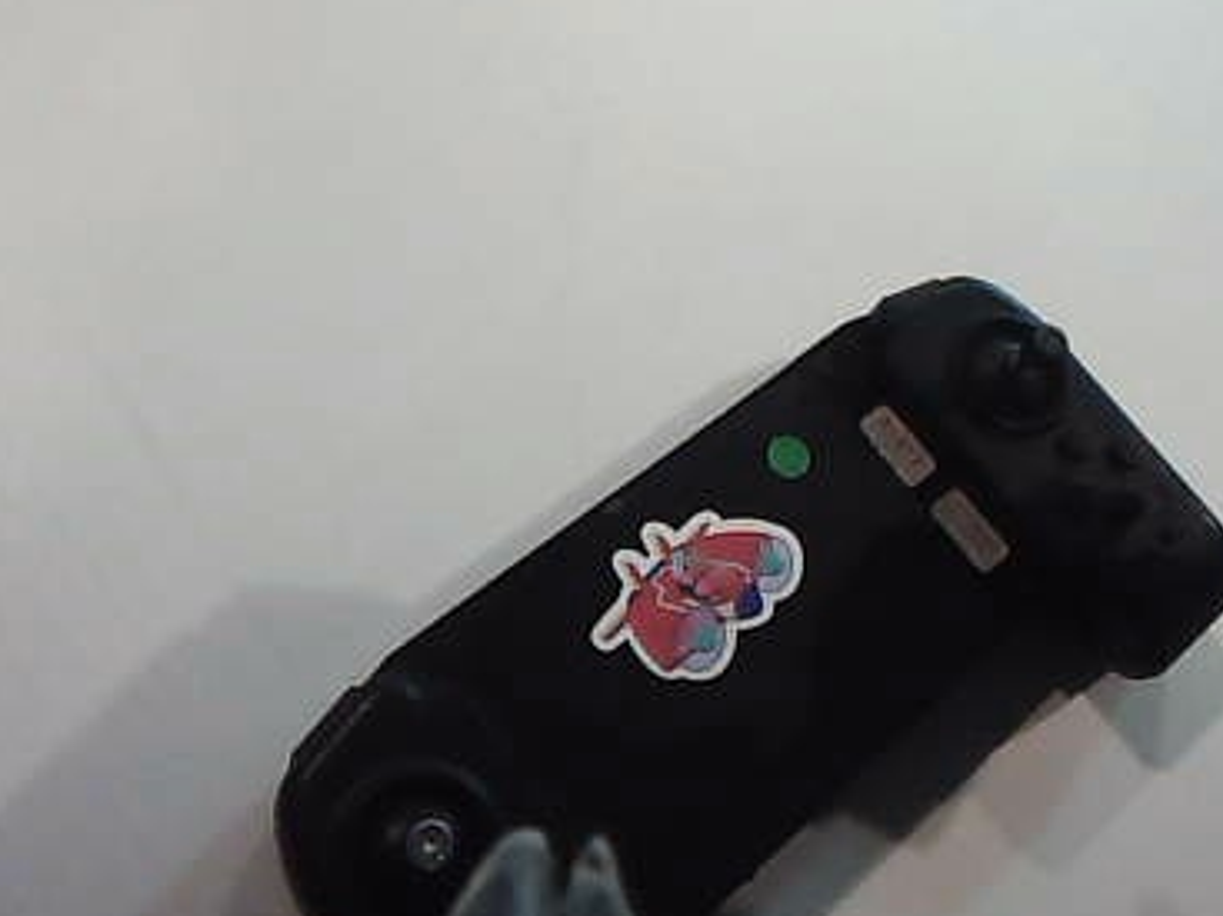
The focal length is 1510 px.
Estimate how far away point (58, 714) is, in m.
0.310
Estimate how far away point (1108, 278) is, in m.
0.438
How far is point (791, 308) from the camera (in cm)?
40.3
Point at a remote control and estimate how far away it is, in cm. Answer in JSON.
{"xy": [678, 681], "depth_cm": 32.2}
